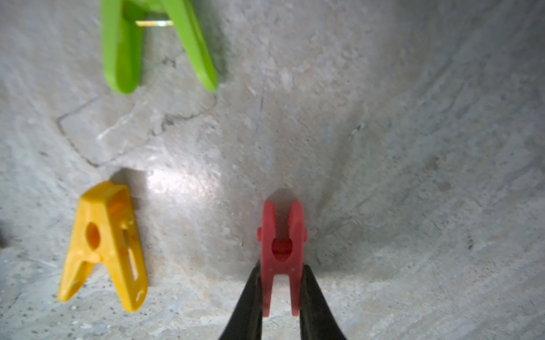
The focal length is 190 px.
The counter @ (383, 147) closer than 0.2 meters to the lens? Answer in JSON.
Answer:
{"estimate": true}
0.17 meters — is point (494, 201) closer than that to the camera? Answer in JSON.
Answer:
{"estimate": true}
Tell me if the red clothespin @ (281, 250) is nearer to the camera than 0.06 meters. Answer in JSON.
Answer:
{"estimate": false}
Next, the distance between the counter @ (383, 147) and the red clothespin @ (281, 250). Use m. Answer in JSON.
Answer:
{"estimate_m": 0.058}
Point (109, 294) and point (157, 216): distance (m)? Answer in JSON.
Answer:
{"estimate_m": 0.053}
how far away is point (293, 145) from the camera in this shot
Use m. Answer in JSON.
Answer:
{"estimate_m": 0.075}
